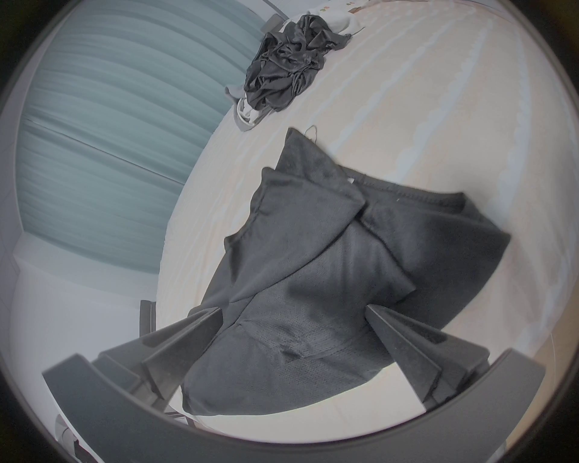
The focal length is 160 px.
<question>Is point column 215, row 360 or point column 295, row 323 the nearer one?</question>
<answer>The nearer one is point column 295, row 323.</answer>
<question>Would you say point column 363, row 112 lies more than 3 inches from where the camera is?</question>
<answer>Yes</answer>
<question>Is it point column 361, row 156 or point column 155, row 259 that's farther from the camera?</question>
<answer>Point column 155, row 259, I'd say.</answer>
